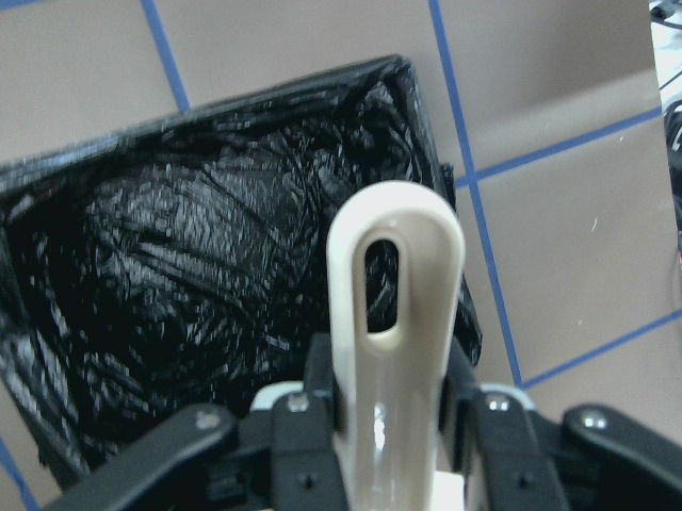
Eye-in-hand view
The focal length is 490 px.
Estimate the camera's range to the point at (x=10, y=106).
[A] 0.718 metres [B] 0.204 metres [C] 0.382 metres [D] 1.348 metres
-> C
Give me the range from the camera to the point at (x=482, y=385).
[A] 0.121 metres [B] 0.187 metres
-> A
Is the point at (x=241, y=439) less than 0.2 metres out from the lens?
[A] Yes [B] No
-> A
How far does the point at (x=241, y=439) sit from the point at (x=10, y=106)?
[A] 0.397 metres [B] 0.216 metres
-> A
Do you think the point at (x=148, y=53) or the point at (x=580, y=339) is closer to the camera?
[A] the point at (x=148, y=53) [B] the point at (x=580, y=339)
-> A
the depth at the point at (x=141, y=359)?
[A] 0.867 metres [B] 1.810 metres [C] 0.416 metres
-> C
